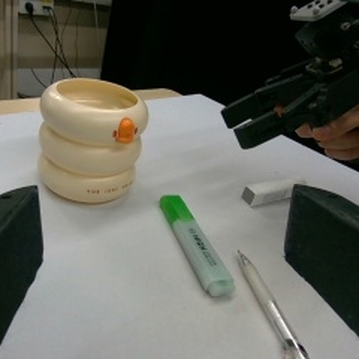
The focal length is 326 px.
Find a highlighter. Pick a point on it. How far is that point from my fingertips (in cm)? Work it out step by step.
Where the fingertips would meet: at (166, 201), depth ≈ 11.4 cm
Highlighter: at (196, 243), depth ≈ 28.9 cm
Ahead = object depth − fingertip depth = 28.9 − 11.4 = 17.5 cm
Right of the fingertips ≈ 4.2 cm
Down from the fingertips ≈ 4.9 cm
Straight-line distance = √(ahead² + right² + down²) = √(17.5² + 4.2² + 4.9²) = 18.7 cm
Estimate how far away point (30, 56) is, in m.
1.669
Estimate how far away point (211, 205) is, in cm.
37.0
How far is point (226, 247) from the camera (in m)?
0.314
